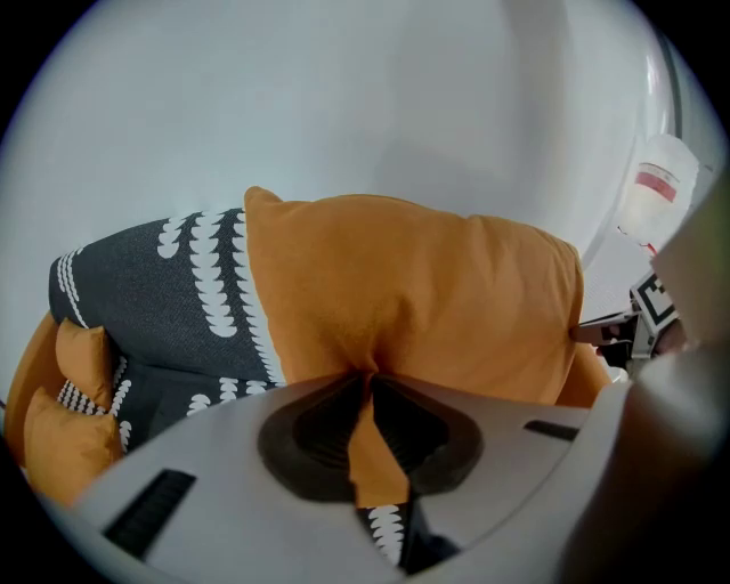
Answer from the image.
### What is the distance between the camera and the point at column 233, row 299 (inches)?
~6.7 in

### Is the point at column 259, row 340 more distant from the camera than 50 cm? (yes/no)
No

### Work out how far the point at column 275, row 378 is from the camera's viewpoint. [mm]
~249 mm

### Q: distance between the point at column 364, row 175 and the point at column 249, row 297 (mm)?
~194 mm

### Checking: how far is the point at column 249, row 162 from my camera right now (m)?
~0.146 m

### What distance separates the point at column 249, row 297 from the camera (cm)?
~17.2 cm

